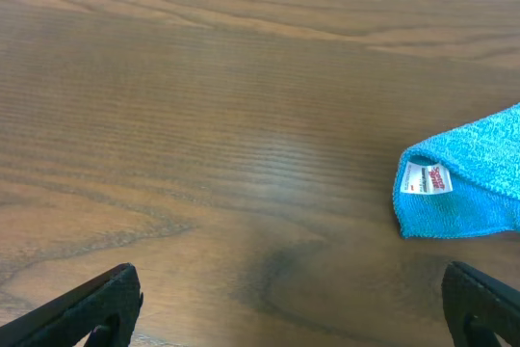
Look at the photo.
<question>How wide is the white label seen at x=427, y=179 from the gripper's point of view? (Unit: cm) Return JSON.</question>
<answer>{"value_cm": 1.9}</answer>
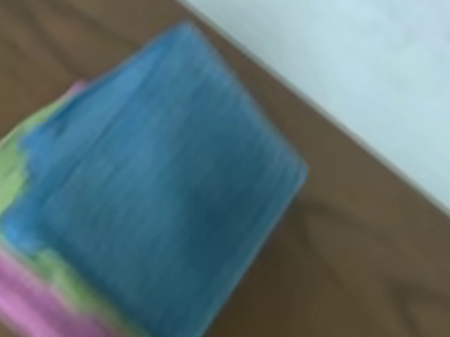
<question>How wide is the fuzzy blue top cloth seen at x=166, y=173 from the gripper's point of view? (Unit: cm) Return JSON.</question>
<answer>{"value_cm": 13.1}</answer>
